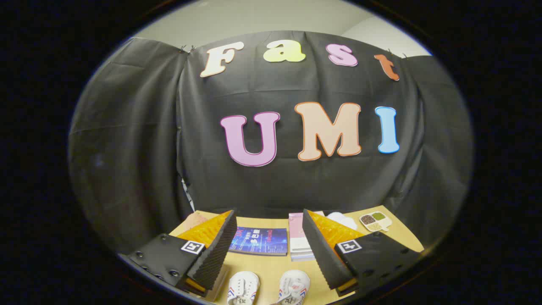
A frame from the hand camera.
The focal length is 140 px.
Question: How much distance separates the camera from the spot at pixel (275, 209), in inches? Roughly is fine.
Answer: 29

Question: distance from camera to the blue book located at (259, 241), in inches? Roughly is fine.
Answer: 17

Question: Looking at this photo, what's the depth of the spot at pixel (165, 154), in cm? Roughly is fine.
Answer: 61

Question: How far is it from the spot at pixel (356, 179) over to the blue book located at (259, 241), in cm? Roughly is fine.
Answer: 59

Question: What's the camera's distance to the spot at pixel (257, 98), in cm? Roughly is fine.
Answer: 64

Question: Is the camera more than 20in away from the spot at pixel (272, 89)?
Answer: Yes

